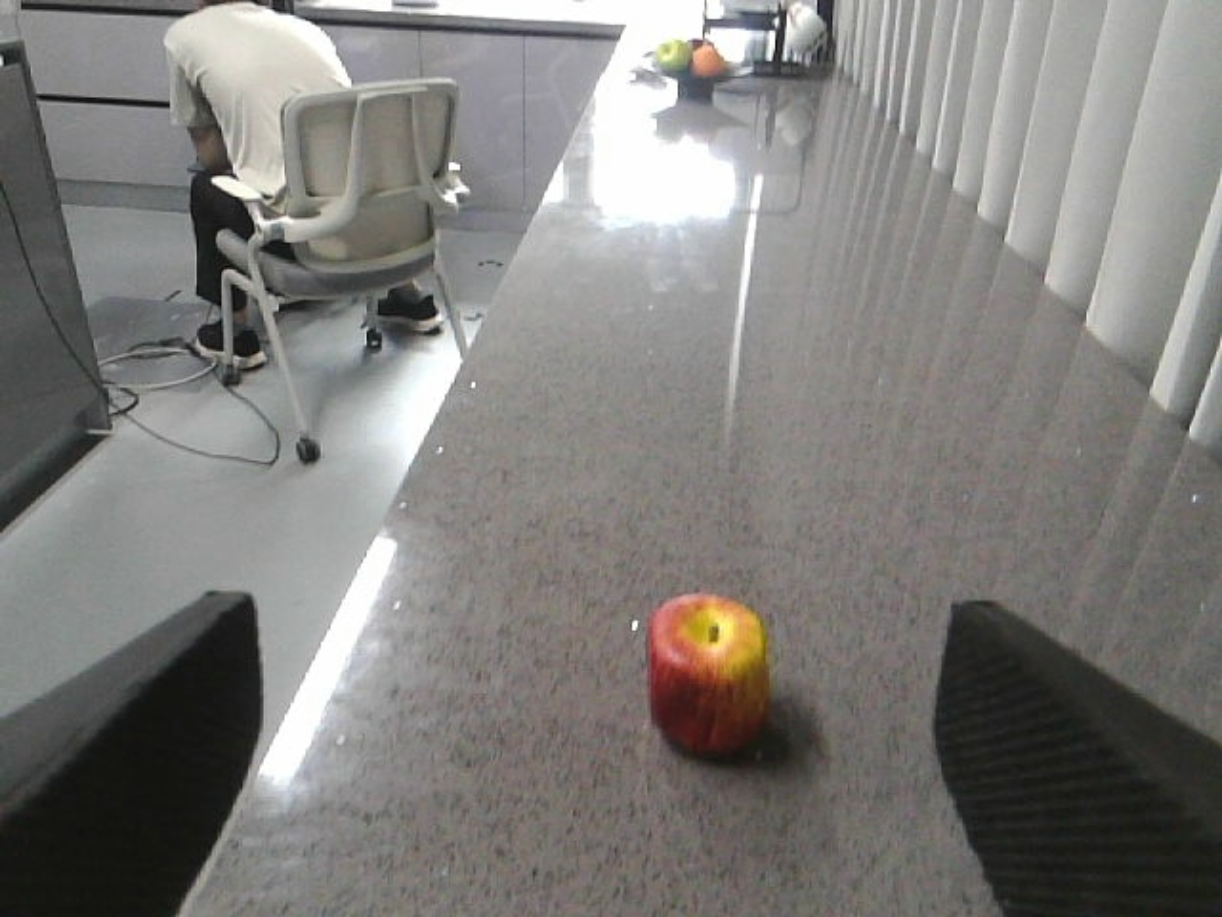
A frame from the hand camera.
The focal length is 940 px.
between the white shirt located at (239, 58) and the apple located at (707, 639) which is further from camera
The white shirt.

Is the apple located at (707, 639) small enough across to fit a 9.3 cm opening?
Yes.

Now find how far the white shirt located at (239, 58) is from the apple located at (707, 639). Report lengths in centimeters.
The distance is about 224.3 cm.

